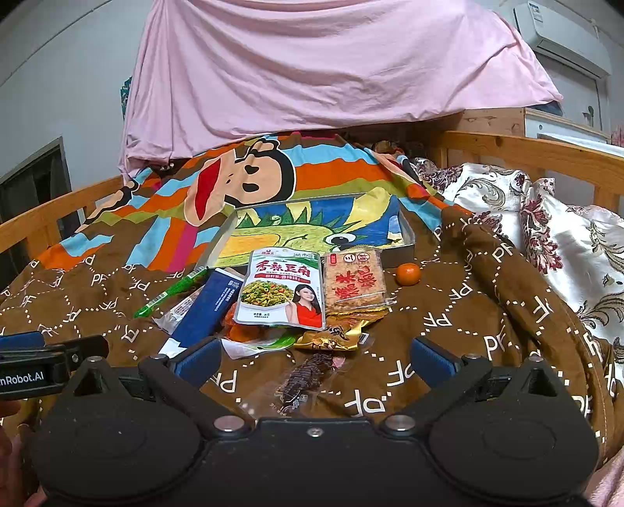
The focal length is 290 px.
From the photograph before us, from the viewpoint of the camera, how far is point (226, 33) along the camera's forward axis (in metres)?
0.778

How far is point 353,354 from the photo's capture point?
270mm

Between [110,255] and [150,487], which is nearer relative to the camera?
[150,487]

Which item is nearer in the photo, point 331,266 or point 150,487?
point 150,487

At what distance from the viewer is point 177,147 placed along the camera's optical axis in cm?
92.5

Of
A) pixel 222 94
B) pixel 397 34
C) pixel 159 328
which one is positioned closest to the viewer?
pixel 159 328

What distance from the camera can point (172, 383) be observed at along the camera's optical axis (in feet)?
0.228

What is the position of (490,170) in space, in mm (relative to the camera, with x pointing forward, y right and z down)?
(509, 369, -209)

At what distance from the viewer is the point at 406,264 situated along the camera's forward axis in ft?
1.234

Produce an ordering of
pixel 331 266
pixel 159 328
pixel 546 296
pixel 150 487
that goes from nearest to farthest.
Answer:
pixel 150 487 → pixel 546 296 → pixel 159 328 → pixel 331 266

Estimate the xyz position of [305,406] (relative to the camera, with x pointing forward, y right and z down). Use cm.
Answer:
(21.4, -0.8, 10.9)

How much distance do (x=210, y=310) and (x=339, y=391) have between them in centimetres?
18.3

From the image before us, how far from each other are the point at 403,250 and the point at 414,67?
0.651 m

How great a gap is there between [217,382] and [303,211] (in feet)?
1.492

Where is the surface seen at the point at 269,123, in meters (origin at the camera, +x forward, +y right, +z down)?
(0.848, -0.150, -0.471)

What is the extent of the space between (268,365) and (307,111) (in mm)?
797

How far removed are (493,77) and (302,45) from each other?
0.613 meters

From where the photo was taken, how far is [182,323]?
0.298m

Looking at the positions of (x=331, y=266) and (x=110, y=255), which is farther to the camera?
(x=110, y=255)

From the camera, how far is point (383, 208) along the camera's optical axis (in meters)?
0.583

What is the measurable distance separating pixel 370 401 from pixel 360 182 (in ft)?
1.879

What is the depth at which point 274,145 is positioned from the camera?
2.646ft

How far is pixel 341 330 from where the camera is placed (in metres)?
0.283
